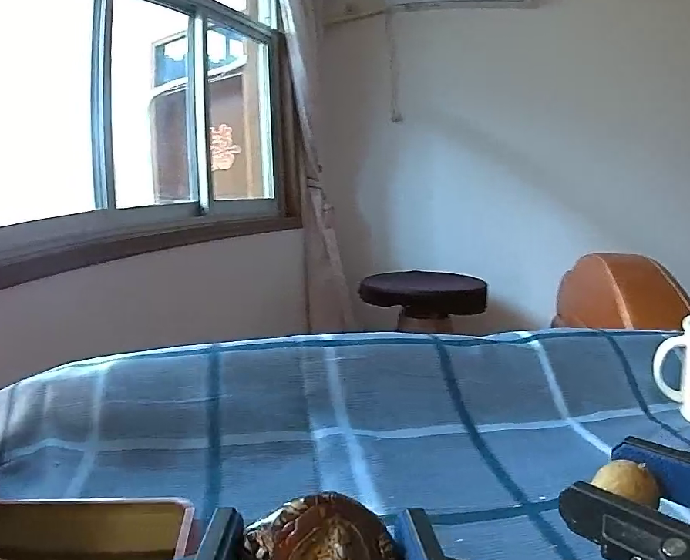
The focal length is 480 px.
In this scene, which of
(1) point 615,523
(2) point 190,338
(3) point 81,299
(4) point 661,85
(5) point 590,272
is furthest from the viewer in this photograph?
(4) point 661,85

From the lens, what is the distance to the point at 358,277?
279.7 centimetres

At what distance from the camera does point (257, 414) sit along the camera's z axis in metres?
0.363

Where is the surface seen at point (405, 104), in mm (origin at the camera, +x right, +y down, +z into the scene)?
(345, -1010, 2548)

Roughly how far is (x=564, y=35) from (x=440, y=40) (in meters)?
0.693

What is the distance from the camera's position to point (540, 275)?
8.059ft

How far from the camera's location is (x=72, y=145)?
126.9 cm

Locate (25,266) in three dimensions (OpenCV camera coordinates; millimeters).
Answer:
(-803, -81, 1019)

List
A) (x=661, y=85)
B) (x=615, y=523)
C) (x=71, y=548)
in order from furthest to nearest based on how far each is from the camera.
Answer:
(x=661, y=85) > (x=71, y=548) > (x=615, y=523)

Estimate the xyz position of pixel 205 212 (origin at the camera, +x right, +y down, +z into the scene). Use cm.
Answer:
(-55.9, -29.2, 188.2)

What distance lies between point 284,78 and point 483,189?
47.26 inches

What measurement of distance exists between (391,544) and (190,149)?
1.944m

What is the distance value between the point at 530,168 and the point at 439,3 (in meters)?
1.071

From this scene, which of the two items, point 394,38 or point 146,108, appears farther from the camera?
point 394,38

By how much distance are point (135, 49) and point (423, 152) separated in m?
1.598

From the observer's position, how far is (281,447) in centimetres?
33.7

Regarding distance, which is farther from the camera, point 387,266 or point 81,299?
point 387,266

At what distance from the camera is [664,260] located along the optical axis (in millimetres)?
2196

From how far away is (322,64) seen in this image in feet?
8.666

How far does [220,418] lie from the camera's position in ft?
1.165

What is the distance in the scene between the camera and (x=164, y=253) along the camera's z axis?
5.089 feet

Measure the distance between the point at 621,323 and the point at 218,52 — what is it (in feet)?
6.414

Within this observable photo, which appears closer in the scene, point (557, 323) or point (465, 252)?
point (557, 323)
